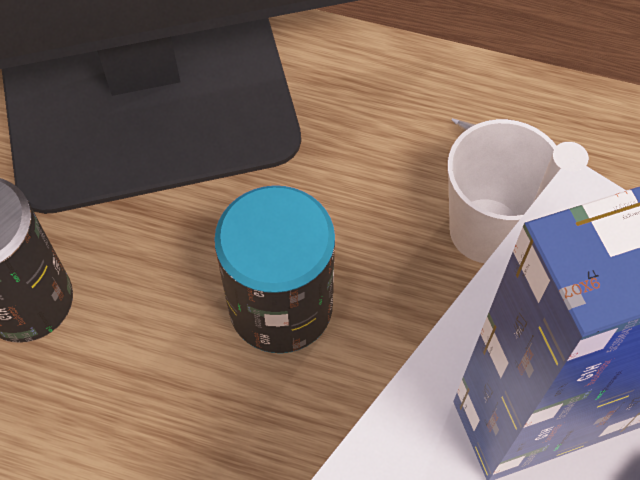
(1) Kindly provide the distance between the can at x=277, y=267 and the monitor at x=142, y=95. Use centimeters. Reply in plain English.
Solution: Best guess: 25.1 cm.
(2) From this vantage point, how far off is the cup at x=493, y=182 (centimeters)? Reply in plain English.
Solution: 70.0 cm or so.
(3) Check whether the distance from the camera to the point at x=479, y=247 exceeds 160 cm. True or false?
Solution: false
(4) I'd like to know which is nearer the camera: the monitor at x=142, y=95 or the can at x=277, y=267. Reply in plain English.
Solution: The can is nearer.
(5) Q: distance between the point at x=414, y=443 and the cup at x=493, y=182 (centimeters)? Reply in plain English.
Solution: Somewhere around 32.8 cm.
